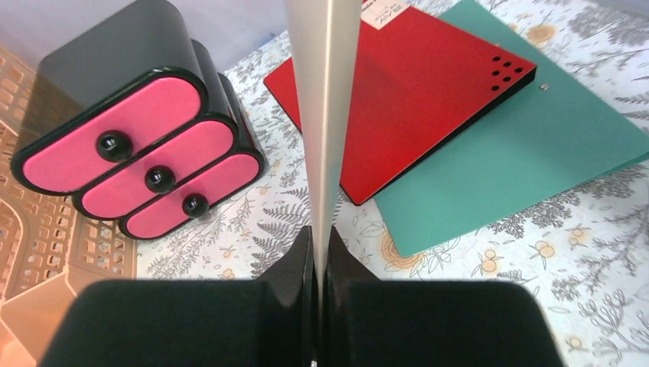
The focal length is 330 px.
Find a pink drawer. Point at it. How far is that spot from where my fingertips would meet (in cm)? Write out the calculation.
Where the fingertips would meet: at (321, 228), depth ≈ 14.9 cm
Pink drawer: at (206, 141), depth ≈ 35.2 cm
Ahead = object depth − fingertip depth = 35.2 − 14.9 = 20.3 cm
Right of the fingertips ≈ -12.6 cm
Down from the fingertips ≈ -6.8 cm
Total distance = √(ahead² + right² + down²) = √(20.3² + (-12.6)² + (-6.8)²) = 24.8 cm
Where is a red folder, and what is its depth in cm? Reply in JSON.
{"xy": [435, 76], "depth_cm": 38.7}
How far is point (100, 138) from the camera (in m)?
0.29
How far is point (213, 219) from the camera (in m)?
0.42
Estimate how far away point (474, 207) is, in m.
0.31
